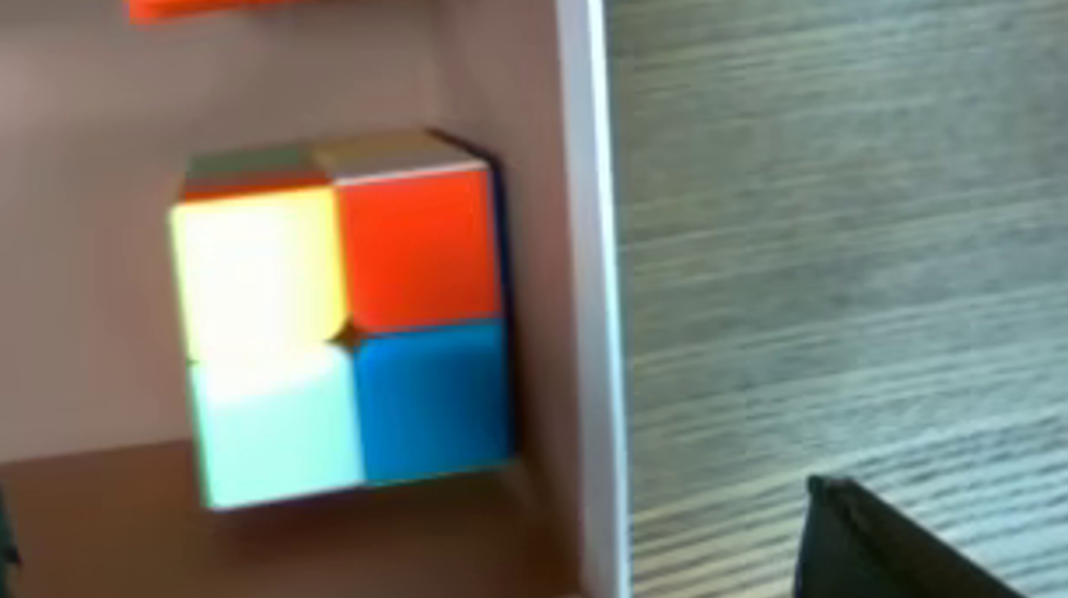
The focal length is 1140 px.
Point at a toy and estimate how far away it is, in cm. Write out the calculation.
Location: (334, 236)
Edge pixels: (187, 336), (503, 296)
Apparent size = √((503 − 187)² + (336 − 296)²) = 319 px
Real size ≈ 4.9 cm
Distance = focal length × real size / apparent size = 1140 × 4.9 / 319 = 17.5 cm
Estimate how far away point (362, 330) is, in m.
0.176
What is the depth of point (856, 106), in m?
0.243
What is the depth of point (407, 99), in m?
0.226
